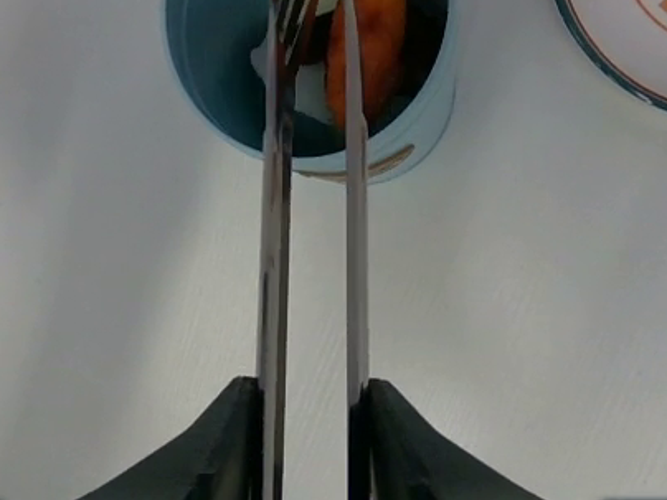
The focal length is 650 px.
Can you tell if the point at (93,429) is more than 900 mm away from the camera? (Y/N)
N.
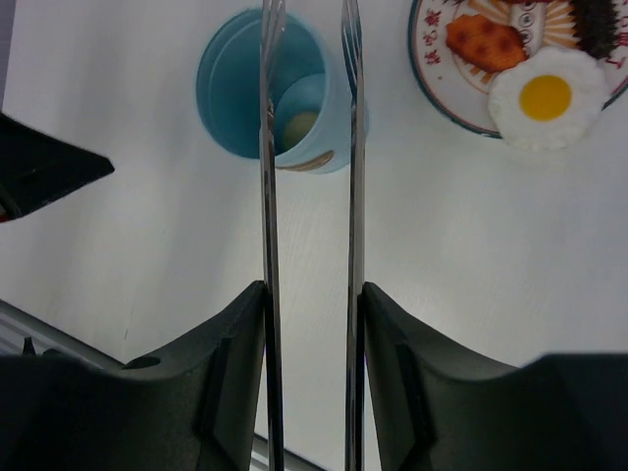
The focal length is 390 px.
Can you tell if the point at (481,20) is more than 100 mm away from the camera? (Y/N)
Y.
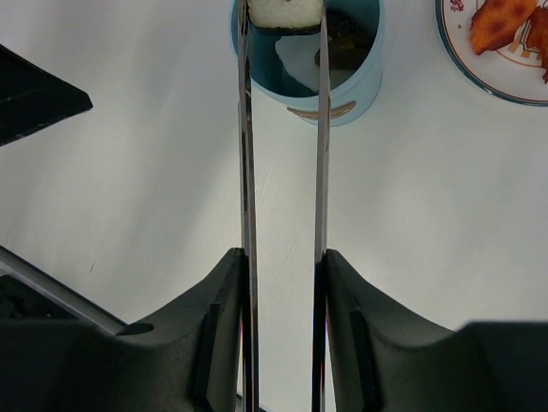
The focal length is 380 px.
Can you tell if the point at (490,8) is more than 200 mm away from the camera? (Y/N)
Y.
